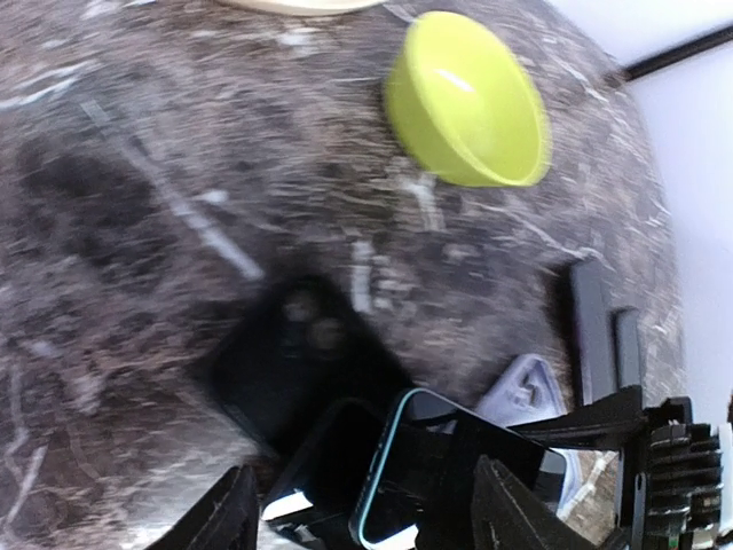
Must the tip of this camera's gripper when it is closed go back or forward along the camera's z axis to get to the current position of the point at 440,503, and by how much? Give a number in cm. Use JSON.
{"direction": "forward", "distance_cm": 5.1}

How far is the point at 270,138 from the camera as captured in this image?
0.183 m

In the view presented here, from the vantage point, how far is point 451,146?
0.177 meters

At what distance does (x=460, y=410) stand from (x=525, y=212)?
7.30 inches

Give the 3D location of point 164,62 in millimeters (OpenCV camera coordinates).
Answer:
(-94, -105, 157)

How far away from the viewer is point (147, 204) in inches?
5.86

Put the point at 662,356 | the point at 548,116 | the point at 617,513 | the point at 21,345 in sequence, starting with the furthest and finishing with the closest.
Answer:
the point at 662,356, the point at 548,116, the point at 617,513, the point at 21,345

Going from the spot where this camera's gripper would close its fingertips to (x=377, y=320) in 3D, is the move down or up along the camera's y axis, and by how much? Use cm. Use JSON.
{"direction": "up", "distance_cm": 3.2}

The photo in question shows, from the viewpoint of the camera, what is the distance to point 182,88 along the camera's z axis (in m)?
0.161

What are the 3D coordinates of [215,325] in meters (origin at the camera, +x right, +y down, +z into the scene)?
(-0.060, 0.021, 0.159)

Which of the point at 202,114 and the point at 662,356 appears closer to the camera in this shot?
the point at 202,114

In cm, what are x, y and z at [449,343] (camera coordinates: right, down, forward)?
(5.4, 3.9, 22.4)

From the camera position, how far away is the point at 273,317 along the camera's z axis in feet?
0.556

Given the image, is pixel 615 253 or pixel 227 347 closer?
pixel 227 347

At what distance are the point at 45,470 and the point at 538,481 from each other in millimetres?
229

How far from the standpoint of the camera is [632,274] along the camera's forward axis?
1.324ft

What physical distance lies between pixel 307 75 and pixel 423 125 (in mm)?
73

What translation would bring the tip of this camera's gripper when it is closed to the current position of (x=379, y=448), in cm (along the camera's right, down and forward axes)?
(0.6, 1.2, 5.0)

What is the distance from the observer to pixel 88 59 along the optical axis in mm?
137

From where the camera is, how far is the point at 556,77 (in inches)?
14.57

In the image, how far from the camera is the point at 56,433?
116 millimetres

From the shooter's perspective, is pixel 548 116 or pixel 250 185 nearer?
pixel 250 185

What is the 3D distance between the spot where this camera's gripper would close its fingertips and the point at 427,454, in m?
0.066

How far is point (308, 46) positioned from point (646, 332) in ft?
1.650

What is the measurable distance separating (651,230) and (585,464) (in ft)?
1.234

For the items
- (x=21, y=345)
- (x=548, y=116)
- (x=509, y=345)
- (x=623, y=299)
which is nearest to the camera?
(x=21, y=345)

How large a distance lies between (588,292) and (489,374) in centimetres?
13.5
